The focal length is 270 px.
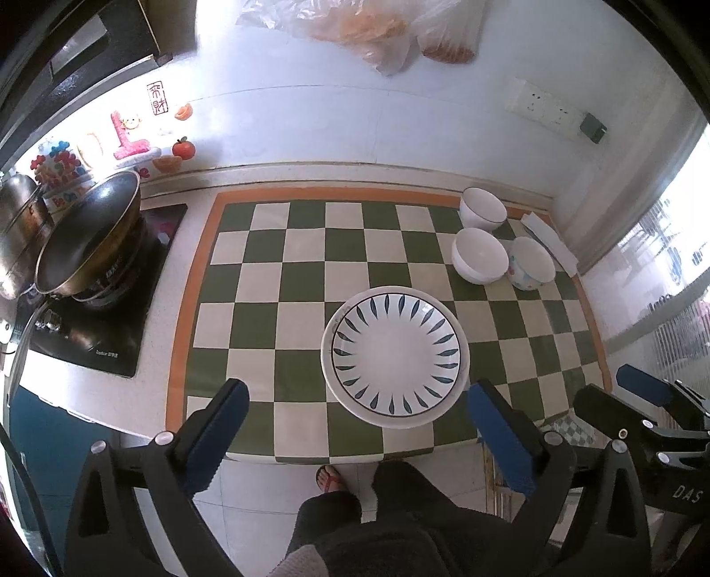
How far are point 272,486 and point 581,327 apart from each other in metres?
1.201

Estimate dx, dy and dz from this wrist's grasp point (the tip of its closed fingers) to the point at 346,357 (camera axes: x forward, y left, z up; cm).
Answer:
(24.7, 1.7, -4.5)

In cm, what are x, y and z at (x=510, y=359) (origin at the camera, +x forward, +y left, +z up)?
(43.0, -27.1, -10.6)

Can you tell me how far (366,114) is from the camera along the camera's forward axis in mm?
455

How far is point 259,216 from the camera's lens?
521 millimetres

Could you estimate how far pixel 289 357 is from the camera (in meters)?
0.396

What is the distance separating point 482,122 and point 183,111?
63.6 cm

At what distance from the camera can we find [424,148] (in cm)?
53.3

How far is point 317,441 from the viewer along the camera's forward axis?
1.123 ft

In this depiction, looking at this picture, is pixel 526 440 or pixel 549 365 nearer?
pixel 526 440

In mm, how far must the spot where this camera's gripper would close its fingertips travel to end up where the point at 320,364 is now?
279

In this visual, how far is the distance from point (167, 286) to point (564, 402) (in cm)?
79.2

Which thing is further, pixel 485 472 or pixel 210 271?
pixel 485 472

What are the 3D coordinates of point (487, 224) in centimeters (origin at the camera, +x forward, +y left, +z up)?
(51.4, -26.7, 15.8)

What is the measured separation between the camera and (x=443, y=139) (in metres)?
0.509

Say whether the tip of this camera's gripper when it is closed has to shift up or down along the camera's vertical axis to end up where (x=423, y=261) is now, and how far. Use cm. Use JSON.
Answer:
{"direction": "up", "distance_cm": 10.9}

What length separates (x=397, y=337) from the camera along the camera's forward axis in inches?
15.99

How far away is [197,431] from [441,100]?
1.980 ft

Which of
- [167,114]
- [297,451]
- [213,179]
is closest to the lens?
[297,451]

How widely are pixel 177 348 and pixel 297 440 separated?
24.6cm

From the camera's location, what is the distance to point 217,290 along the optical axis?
43.4 centimetres

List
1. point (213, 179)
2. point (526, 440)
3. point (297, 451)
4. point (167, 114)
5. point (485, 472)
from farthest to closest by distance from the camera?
point (485, 472), point (213, 179), point (167, 114), point (297, 451), point (526, 440)

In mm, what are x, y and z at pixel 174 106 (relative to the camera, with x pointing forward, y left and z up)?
(357, 381, 399)

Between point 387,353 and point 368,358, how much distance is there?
3.0 centimetres

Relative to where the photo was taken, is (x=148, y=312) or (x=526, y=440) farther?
(x=148, y=312)

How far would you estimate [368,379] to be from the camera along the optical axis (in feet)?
1.214

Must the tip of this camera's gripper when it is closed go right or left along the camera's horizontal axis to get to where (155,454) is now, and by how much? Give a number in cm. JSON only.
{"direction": "left", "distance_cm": 6.3}
